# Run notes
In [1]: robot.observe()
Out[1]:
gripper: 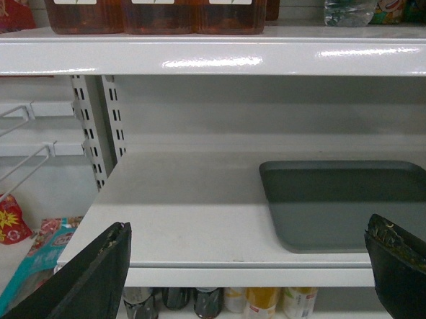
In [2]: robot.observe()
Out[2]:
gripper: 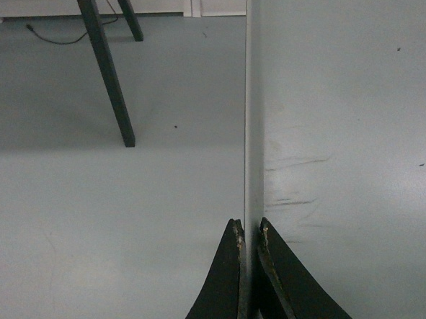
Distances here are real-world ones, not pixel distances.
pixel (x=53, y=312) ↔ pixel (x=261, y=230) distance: 100 cm
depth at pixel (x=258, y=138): 13 cm
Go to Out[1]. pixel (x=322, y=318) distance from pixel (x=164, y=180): 45 cm
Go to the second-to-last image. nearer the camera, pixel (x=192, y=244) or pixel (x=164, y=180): Pixel (x=192, y=244)
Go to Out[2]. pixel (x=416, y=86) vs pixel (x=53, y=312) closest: Pixel (x=416, y=86)
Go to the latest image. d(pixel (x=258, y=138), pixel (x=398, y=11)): 9 cm
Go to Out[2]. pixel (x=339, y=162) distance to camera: 11 cm
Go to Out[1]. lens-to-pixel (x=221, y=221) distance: 48 cm
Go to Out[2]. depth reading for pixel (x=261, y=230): 9 cm
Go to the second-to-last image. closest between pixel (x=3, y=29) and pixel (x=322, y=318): Pixel (x=3, y=29)
